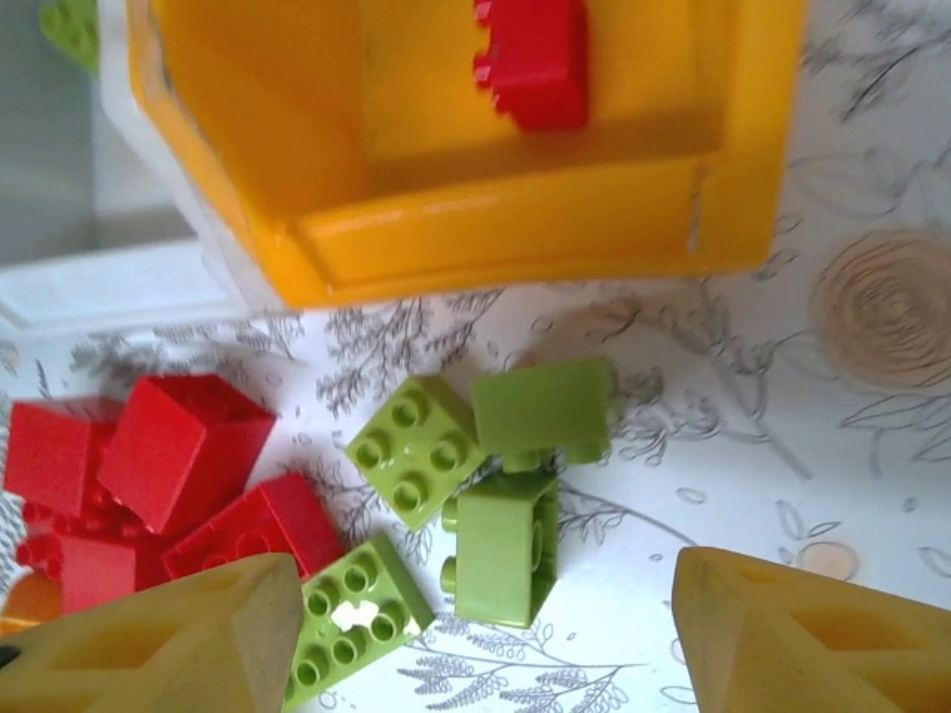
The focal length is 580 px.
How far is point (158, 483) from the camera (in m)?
0.175
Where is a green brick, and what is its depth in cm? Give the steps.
Pixel: (418, 449)
Opposite edges: (378, 489), (464, 403)
Span in pixels = √((464 - 378)² + (489 - 403)²) = 122 px
Actual span ≈ 3.4 cm
Depth = focal length × actual span / span in pixels = 580 × 3.4 / 122 = 16.2 cm
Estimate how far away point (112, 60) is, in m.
0.117
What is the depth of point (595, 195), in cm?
12.3
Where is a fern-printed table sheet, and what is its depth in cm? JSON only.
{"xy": [783, 430], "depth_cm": 14.8}
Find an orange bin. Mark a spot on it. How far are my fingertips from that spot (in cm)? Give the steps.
Where the fingertips would meet: pixel (487, 577), depth ≈ 9.3 cm
Orange bin: pixel (332, 125), depth ≈ 16.1 cm
Forward = object depth - fingertip depth = 16.1 - 9.3 = 6.8 cm
Right of the fingertips ≈ -4.2 cm
Down from the fingertips ≈ -10.0 cm
Distance = √(forward² + right² + down²) = √(6.8² + (-4.2)² + (-10.0)²) = 12.8 cm
